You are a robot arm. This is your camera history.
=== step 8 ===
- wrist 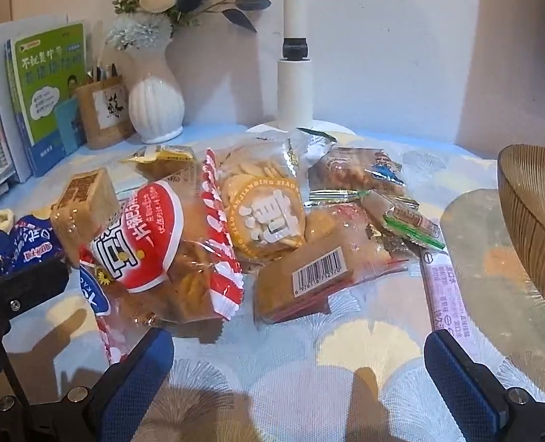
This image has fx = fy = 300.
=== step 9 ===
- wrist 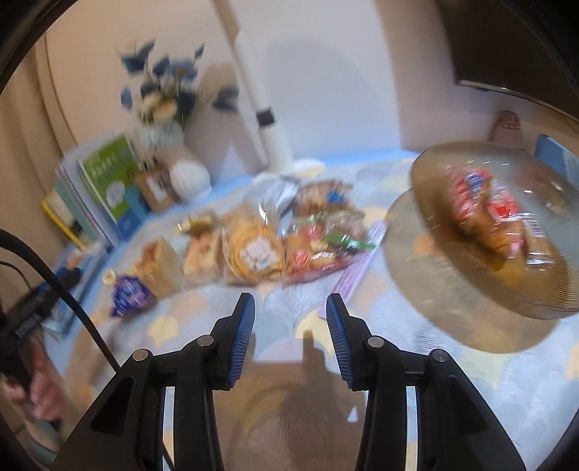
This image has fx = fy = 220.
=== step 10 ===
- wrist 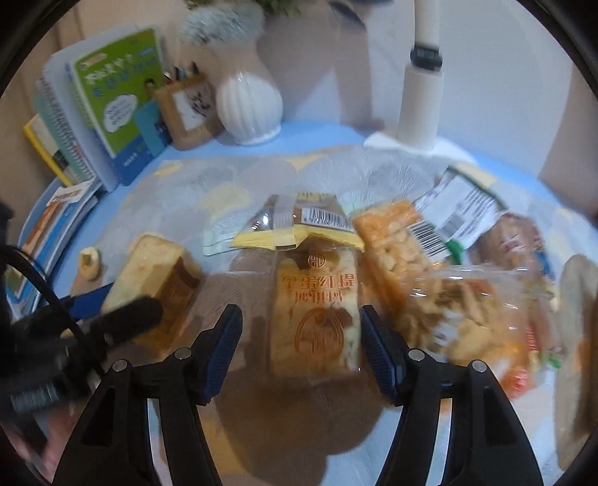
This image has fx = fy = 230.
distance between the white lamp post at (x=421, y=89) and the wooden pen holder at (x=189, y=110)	32 centimetres
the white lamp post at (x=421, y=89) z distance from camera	17 centimetres
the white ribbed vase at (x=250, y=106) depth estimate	25 centimetres
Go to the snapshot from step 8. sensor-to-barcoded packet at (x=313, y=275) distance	15 centimetres
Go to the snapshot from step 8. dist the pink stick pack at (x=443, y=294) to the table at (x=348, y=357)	8 centimetres
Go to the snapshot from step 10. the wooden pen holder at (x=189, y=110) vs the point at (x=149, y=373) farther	The wooden pen holder at (x=189, y=110)
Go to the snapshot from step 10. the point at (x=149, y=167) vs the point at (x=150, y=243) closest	The point at (x=150, y=243)
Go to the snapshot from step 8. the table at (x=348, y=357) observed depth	14 centimetres
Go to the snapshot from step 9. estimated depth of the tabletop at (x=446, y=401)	4 centimetres
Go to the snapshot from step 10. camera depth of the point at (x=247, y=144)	30 centimetres
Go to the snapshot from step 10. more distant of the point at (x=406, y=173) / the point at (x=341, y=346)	The point at (x=406, y=173)
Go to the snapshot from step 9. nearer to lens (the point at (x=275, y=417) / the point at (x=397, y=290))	The point at (x=275, y=417)
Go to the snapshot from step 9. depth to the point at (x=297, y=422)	12 centimetres
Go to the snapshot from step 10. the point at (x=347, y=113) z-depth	30 centimetres
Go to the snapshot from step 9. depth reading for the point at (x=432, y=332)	14 centimetres
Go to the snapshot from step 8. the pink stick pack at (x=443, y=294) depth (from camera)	17 centimetres
